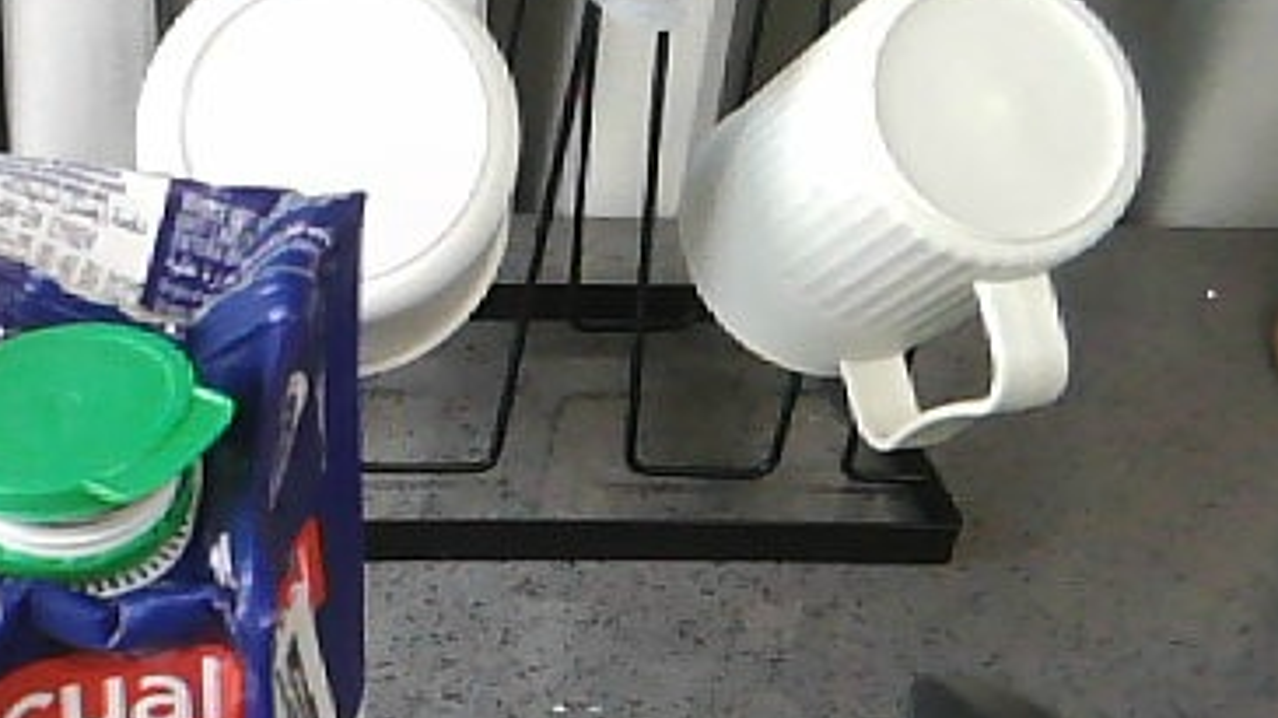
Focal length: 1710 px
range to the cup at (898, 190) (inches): 15
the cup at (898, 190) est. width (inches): 4
